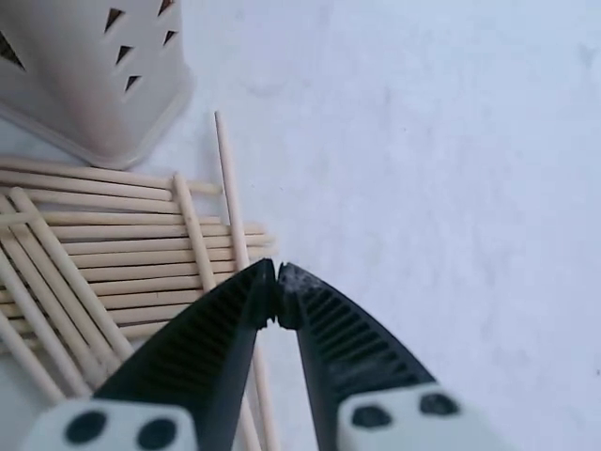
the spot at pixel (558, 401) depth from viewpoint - 20.6 cm
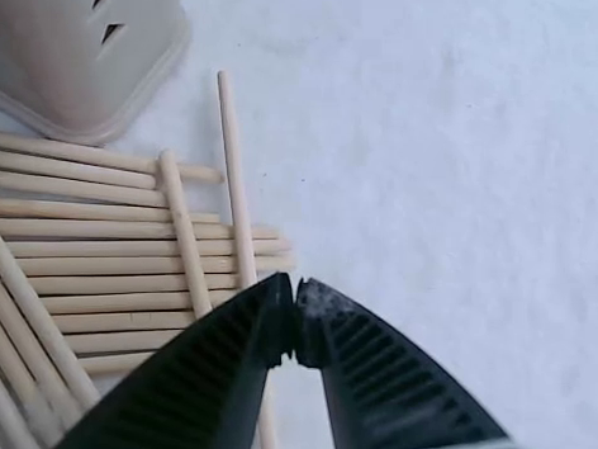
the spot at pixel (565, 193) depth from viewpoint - 23.8 cm
